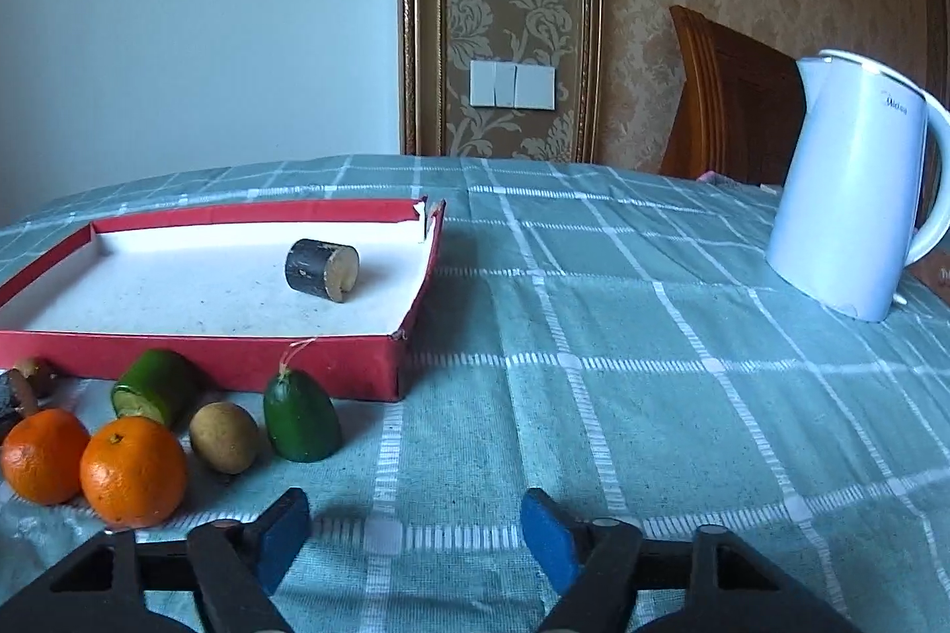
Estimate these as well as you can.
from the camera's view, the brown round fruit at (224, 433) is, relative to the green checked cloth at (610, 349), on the left.
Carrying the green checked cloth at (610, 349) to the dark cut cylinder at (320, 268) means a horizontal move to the left in the frame.
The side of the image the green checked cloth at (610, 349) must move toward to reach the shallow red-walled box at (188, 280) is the left.
